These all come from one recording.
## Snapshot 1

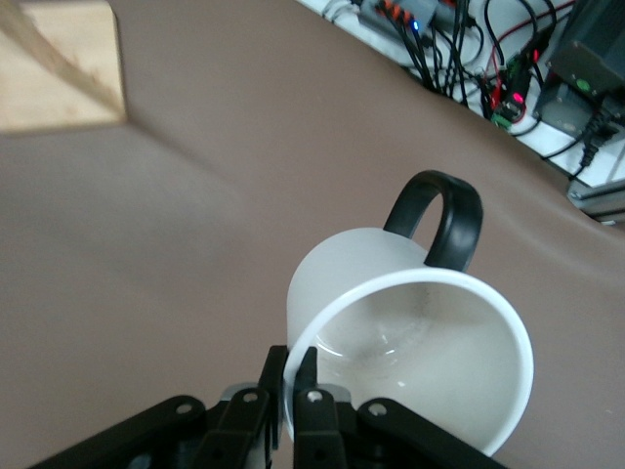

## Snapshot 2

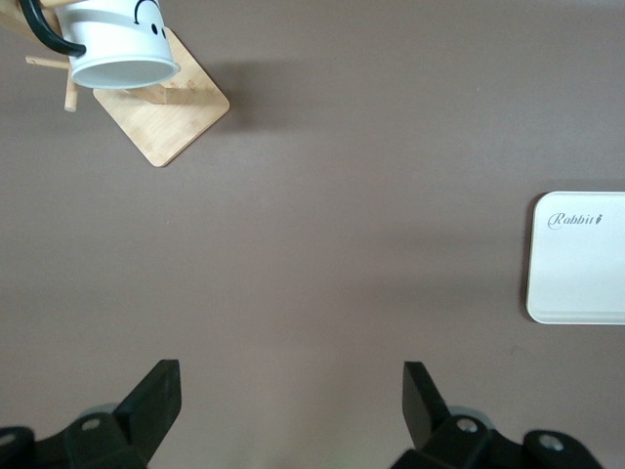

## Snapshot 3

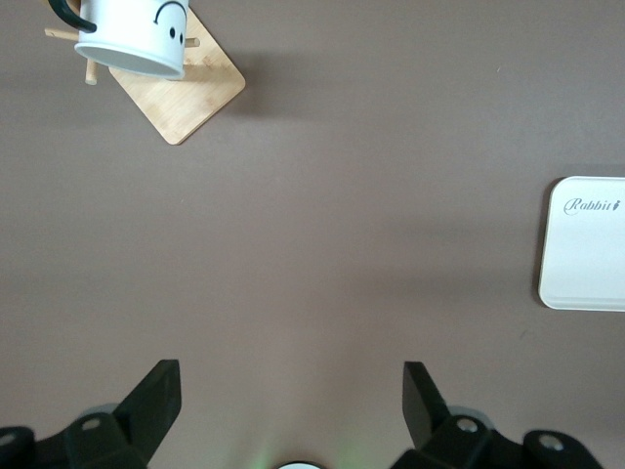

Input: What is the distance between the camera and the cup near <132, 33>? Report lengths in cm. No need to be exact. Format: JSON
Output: {"answer_cm": 32}
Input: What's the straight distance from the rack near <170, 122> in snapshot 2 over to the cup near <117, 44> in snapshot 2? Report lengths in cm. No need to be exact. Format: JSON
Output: {"answer_cm": 29}
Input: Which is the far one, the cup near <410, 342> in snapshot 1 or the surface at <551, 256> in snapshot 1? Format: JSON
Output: {"answer": "surface at <551, 256> in snapshot 1"}
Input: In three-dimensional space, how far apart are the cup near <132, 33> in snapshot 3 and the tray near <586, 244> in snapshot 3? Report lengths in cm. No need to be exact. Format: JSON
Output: {"answer_cm": 70}
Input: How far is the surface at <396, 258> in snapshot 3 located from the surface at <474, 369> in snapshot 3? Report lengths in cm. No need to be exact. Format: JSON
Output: {"answer_cm": 25}
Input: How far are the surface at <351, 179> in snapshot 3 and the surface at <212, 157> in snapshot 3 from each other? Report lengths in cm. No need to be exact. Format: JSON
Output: {"answer_cm": 23}
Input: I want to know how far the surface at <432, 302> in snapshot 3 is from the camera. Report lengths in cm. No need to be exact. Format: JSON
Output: {"answer_cm": 65}
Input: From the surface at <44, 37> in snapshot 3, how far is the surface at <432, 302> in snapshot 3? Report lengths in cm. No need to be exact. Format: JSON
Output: {"answer_cm": 77}
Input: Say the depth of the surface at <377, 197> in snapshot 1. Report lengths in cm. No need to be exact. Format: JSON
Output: {"answer_cm": 52}
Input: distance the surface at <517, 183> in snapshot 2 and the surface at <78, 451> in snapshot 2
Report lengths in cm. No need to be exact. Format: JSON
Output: {"answer_cm": 66}
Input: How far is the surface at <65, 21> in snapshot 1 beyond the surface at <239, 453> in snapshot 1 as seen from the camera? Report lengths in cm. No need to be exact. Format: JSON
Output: {"answer_cm": 40}
